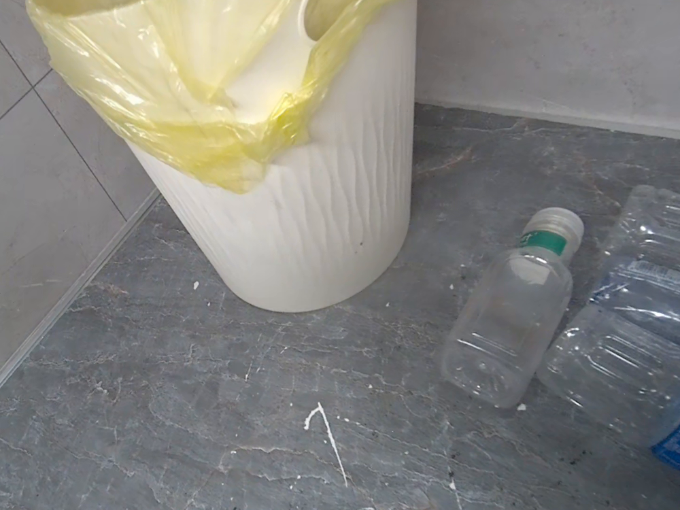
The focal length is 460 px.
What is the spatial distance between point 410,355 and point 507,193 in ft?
0.627

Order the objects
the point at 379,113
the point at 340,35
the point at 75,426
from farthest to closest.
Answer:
the point at 75,426, the point at 379,113, the point at 340,35

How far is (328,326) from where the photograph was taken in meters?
0.443

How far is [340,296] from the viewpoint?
1.464 feet

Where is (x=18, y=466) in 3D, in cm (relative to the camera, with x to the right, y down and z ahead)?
(-33.0, 20.5, 39.7)

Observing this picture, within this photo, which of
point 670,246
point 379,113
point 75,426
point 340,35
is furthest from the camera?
point 75,426

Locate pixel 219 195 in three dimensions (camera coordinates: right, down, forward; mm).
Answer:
(-88, -40, 323)

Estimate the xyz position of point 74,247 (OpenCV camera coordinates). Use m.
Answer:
(-0.379, -0.011, 0.591)

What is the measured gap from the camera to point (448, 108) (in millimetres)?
595

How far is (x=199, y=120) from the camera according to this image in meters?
0.262

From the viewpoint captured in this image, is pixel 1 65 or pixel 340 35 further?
pixel 1 65

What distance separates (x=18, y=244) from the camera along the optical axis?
52.1 centimetres

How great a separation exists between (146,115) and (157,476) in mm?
293

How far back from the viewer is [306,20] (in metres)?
0.246

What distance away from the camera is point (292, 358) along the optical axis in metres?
0.429

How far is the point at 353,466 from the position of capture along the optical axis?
0.362m

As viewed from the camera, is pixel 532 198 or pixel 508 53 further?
pixel 508 53

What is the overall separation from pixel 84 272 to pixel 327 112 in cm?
43.2

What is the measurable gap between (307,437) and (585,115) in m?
0.422

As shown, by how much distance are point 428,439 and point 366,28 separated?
0.901 feet

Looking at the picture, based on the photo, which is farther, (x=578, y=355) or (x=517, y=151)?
(x=517, y=151)

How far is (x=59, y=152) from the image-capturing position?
0.541m

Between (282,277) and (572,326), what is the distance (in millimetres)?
216
